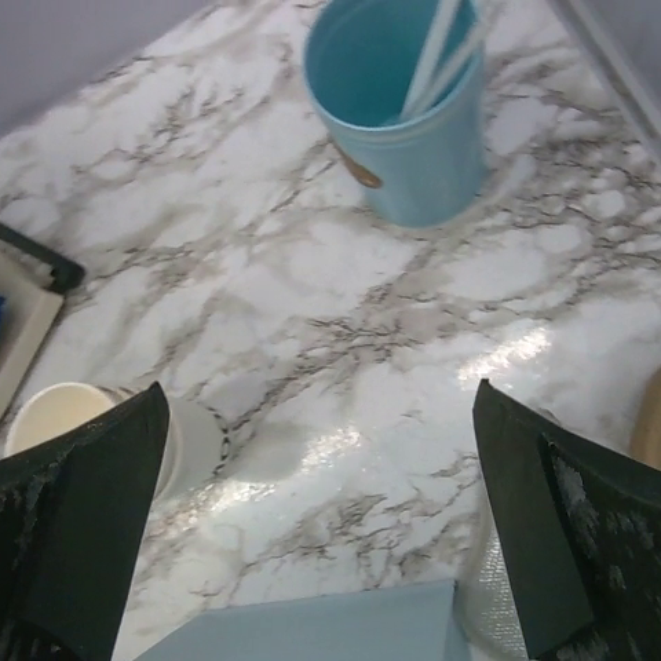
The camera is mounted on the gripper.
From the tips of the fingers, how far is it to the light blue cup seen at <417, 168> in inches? About 9.5 in straight-line.
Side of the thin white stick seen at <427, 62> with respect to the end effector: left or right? The answer is right.
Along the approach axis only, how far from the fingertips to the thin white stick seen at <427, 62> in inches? Roughly 10.5 in.
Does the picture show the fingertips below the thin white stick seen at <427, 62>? Yes.
